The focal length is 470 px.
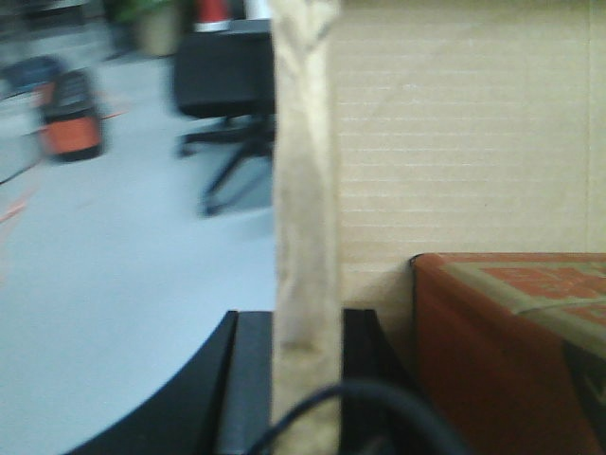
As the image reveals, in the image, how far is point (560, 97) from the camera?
0.816 ft

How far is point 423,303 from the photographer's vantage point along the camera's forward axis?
227 mm

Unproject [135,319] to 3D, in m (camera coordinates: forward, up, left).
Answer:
(1.292, -0.307, 0.427)

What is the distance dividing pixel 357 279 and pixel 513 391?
0.327ft

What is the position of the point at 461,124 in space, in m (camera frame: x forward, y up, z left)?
(0.246, 0.044, -0.089)

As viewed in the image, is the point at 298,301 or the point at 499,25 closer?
the point at 298,301

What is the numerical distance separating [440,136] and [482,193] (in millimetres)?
38

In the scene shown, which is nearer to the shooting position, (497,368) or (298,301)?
(298,301)

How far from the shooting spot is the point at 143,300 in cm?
134.5

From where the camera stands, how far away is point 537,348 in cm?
14.5

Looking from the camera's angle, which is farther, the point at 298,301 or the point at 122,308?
the point at 122,308

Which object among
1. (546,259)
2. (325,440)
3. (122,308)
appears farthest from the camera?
(122,308)

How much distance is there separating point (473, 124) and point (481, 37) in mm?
44

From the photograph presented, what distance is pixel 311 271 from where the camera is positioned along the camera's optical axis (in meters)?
0.074

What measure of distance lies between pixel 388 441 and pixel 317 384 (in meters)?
0.014

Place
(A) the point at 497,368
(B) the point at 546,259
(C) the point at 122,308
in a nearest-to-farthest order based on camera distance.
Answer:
(A) the point at 497,368 → (B) the point at 546,259 → (C) the point at 122,308

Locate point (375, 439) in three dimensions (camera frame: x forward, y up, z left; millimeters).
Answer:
(74, -36, -13)

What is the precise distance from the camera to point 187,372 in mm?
84

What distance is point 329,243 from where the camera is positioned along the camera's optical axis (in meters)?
0.075

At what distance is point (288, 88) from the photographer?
7.5cm

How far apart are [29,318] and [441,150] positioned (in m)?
1.274

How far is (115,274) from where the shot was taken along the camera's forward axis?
1452mm
